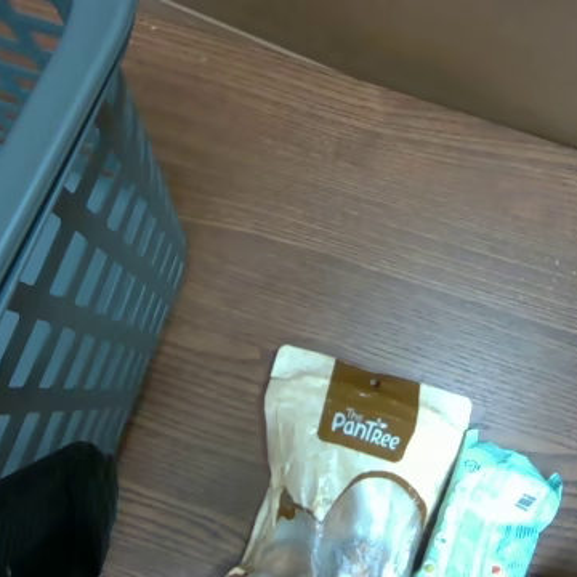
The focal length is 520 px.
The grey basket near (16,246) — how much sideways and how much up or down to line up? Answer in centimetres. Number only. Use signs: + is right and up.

-9.8, 1.8

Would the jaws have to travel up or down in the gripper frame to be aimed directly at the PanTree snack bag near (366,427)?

down

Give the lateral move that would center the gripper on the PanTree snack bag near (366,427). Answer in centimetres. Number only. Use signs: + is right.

0.5

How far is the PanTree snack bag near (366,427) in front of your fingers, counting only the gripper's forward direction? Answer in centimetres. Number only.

21.7

